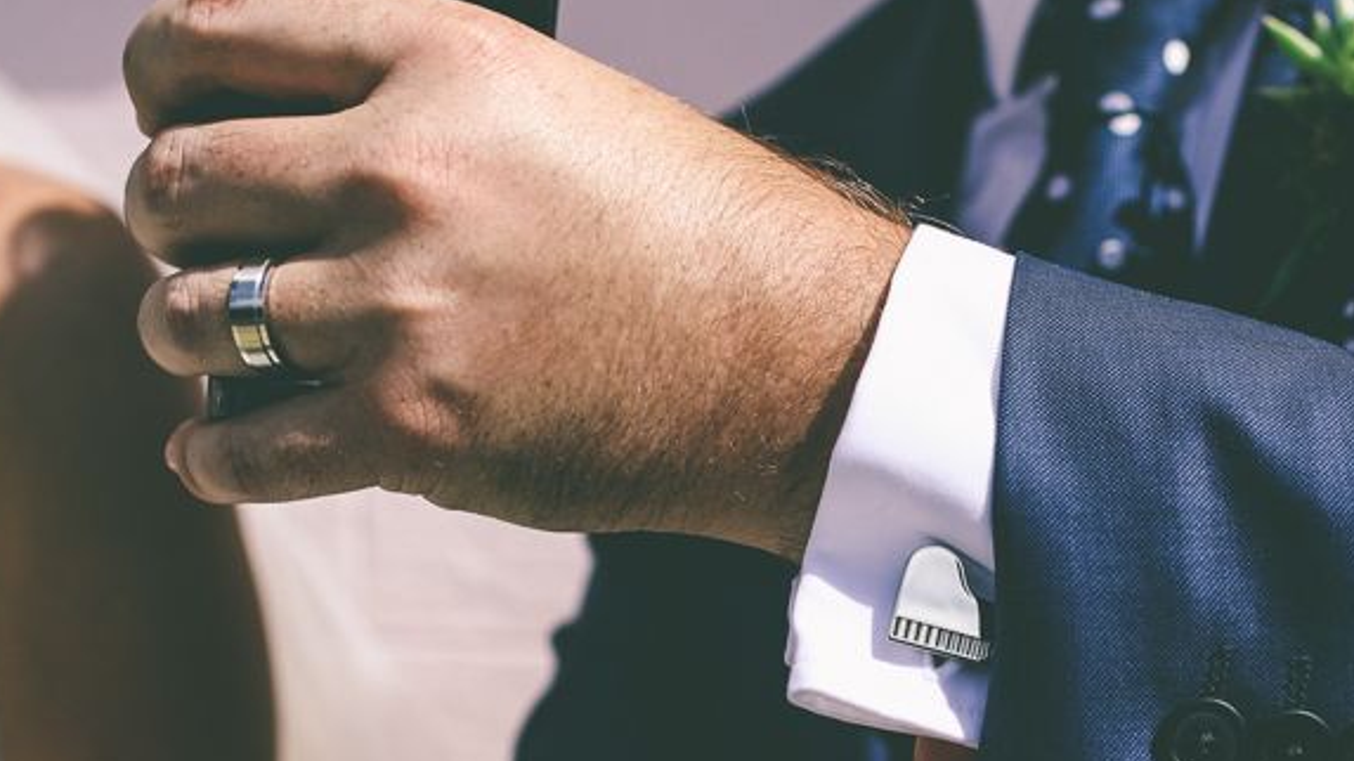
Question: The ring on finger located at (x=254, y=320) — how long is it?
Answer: about 20mm

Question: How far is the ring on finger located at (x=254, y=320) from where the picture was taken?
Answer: about 442mm

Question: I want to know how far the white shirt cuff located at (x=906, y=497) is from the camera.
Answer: about 472mm

